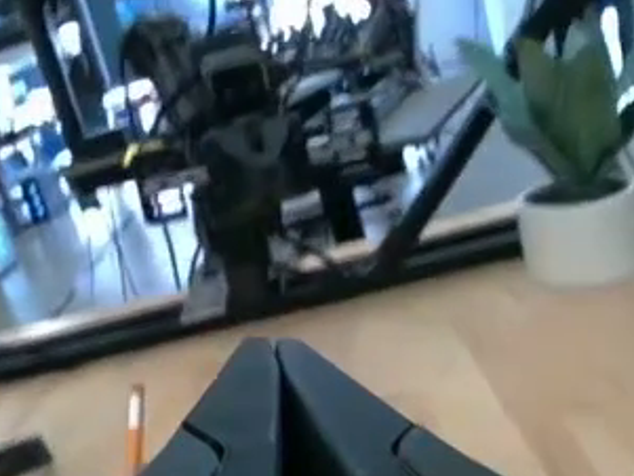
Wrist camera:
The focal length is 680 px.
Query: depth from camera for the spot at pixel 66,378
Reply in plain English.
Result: Seen from the camera, the spot at pixel 66,378 lies at a depth of 694mm.
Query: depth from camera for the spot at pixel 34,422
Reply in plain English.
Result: Seen from the camera, the spot at pixel 34,422 lies at a depth of 613mm.
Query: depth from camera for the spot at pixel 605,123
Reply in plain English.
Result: Seen from the camera, the spot at pixel 605,123 lies at a depth of 578mm.
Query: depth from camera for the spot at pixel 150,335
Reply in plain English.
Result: Seen from the camera, the spot at pixel 150,335 lies at a depth of 717mm.
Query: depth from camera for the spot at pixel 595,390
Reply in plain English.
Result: Seen from the camera, the spot at pixel 595,390 lies at a depth of 475mm.
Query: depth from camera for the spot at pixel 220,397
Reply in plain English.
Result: Seen from the camera, the spot at pixel 220,397 lies at a depth of 82mm.
